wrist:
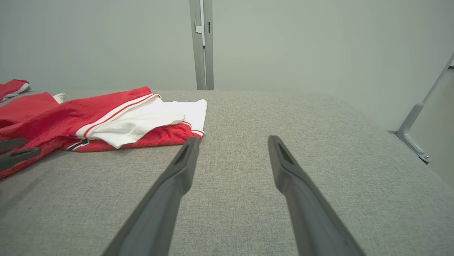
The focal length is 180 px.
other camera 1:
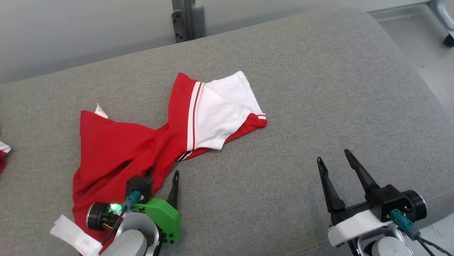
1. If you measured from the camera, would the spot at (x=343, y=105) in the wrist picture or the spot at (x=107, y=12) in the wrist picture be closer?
spot at (x=343, y=105) in the wrist picture
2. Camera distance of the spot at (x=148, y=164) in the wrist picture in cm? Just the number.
23.5
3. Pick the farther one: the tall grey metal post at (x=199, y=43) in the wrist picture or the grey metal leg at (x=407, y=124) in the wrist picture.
grey metal leg
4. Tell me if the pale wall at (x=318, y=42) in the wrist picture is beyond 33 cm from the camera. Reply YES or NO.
YES
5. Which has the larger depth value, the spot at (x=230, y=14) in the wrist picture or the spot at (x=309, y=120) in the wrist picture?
spot at (x=230, y=14) in the wrist picture
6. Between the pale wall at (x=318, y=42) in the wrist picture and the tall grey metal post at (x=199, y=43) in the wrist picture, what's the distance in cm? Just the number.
46.0
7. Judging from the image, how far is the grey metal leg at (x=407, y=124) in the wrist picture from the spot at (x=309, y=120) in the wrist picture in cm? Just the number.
82.3
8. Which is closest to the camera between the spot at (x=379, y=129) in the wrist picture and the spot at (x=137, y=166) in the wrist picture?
spot at (x=137, y=166) in the wrist picture
